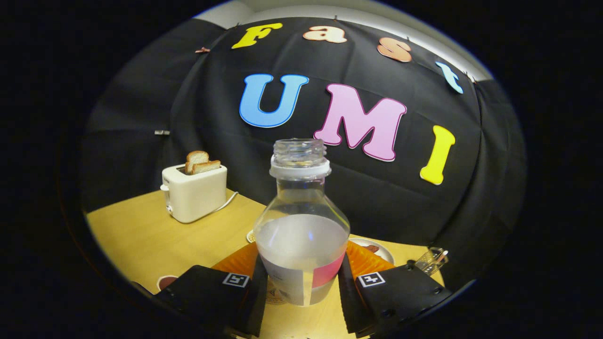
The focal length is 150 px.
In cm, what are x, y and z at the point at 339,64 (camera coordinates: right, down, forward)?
(15.5, -58.0, 51.0)

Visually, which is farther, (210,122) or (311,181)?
(210,122)

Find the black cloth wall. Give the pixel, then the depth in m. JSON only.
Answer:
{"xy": [386, 197], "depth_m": 0.583}

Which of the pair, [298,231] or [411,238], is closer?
[298,231]

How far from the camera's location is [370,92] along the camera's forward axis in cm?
51.5

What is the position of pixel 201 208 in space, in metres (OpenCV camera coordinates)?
(-0.324, 0.117, 0.394)

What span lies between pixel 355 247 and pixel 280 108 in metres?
0.65

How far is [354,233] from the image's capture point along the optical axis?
639mm

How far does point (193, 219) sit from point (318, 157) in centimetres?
47.4

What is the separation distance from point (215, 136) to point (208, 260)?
667mm

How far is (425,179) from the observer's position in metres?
0.53

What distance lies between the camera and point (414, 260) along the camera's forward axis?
36.4 centimetres

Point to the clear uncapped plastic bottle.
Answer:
[301,226]

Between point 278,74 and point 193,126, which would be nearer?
point 278,74

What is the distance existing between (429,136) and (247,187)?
0.89m

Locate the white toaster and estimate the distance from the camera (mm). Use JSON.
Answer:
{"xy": [194, 190], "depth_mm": 352}

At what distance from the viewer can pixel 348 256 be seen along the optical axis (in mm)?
103

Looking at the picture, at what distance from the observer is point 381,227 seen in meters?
0.61

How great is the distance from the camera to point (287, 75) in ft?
1.84

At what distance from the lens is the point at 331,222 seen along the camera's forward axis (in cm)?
8.8

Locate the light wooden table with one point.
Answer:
(136,235)
